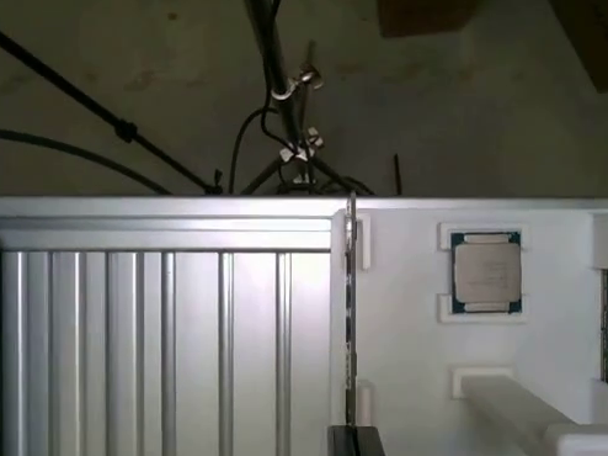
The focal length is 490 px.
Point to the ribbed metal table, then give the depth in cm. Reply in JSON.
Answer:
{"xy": [171, 353], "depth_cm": 32.8}

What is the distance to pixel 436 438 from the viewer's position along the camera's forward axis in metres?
0.310

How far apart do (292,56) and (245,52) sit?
11.6 cm

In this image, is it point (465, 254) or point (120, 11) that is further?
point (120, 11)

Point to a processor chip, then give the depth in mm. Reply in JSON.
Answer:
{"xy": [486, 274], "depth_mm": 305}

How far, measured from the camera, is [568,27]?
46.98 inches

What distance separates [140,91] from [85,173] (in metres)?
0.241

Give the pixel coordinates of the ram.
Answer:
(350,316)

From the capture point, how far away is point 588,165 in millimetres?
1169

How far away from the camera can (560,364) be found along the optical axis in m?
0.311

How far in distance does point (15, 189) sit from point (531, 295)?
1243 millimetres

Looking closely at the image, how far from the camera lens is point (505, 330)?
314mm

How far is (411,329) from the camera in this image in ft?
1.037

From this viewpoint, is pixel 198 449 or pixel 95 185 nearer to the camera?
pixel 198 449

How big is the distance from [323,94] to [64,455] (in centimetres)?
102.6

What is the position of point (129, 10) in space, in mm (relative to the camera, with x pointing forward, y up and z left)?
(1244, 538, 432)

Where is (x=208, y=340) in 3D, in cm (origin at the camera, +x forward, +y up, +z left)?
(32.8, -7.7, 6.5)

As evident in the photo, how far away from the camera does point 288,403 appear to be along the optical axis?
0.323 meters

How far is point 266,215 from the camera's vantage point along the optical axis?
0.333 m

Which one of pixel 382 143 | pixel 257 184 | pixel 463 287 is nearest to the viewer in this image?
pixel 463 287
